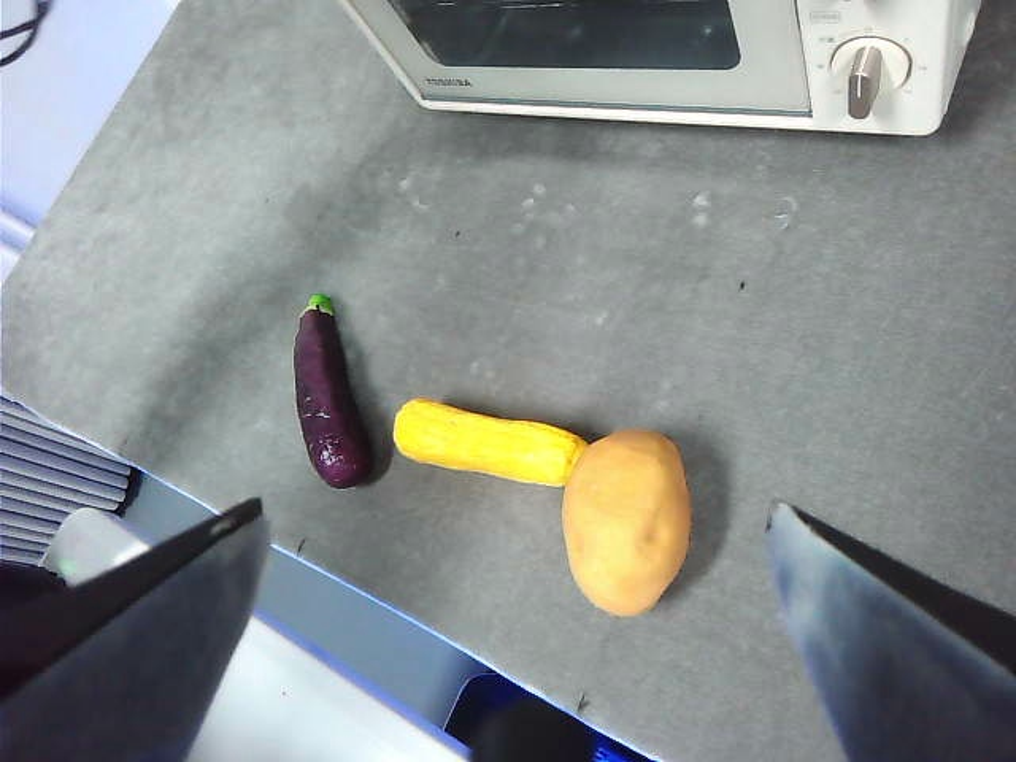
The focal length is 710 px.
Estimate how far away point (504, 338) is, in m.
0.48
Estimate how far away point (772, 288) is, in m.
0.42
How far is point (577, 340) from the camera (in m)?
0.46
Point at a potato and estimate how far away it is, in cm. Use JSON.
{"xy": [626, 511], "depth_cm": 33.8}
